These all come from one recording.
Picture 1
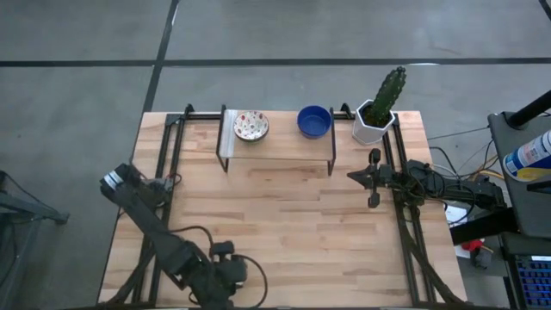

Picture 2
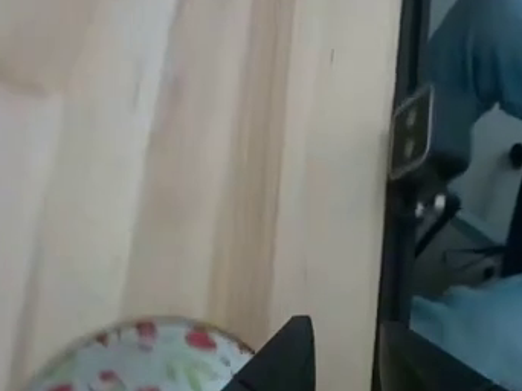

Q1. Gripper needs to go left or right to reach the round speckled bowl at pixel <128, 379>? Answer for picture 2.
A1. Confirmed: left.

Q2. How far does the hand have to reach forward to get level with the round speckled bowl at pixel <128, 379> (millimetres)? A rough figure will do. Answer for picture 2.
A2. About 115 millimeters along the axis.

